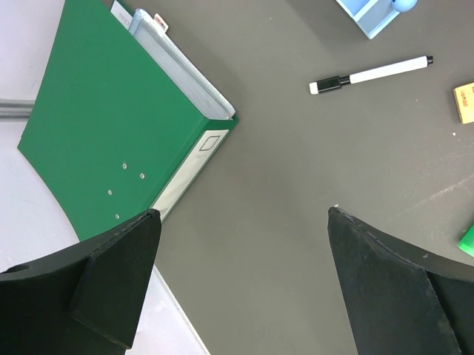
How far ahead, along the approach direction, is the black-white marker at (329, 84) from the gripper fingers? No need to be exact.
188 mm

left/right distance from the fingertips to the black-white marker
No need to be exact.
Right by 90 mm

